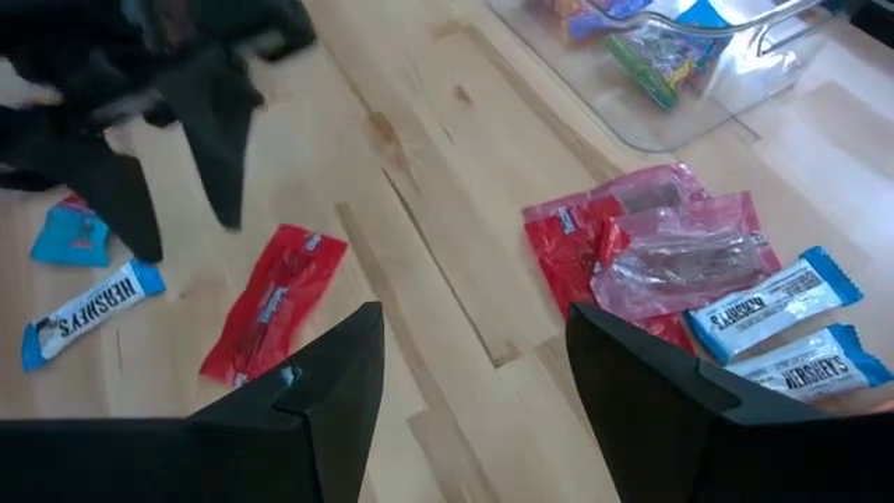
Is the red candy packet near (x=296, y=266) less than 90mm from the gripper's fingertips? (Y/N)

N

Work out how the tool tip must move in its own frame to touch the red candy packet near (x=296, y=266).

left: 110mm, down: 61mm, forward: 183mm

